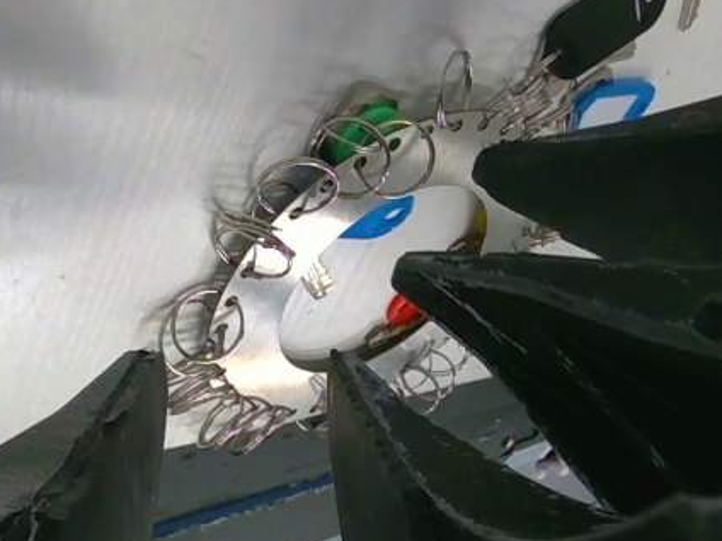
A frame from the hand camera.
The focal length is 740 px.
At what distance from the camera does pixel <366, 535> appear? ~9.9 cm
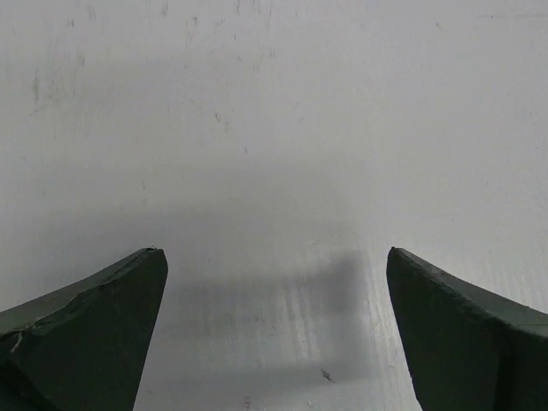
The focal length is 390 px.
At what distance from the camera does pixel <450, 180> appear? ~18.6 cm
